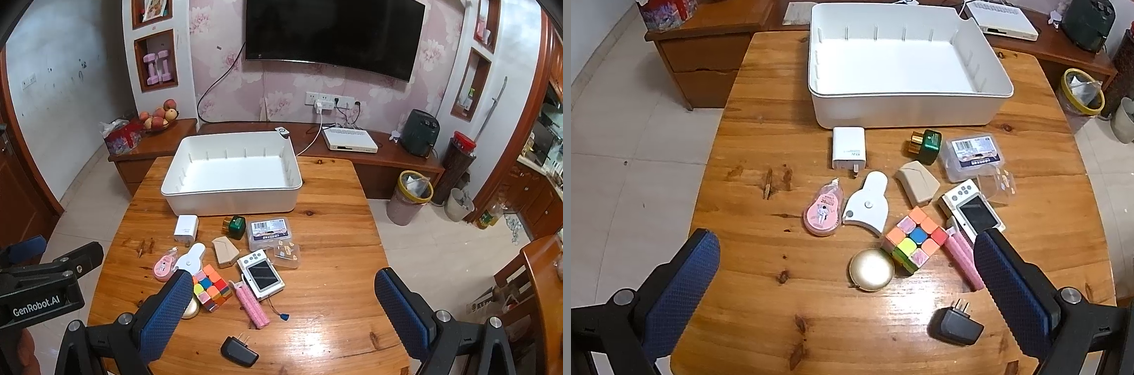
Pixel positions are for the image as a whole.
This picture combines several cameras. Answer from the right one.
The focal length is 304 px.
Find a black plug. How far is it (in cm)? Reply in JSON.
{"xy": [955, 325], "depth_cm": 28.4}
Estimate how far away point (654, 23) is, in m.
0.882
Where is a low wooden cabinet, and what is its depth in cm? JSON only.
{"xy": [710, 31], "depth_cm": 93.8}
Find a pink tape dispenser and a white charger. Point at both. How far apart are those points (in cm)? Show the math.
Pink tape dispenser: at (825, 214), depth ~ 36.8 cm
White charger: at (848, 150), depth ~ 41.1 cm
Difference in the image plane ~ 8.4 cm
Depth difference = 41.1 - 36.8 = 4.3 cm
Total distance = sqrt(difference in the image plane**2 + depth difference**2) = sqrt(8.4**2 + 4.3**2) = 9.4 cm
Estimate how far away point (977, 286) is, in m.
0.317
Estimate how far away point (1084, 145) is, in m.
1.246
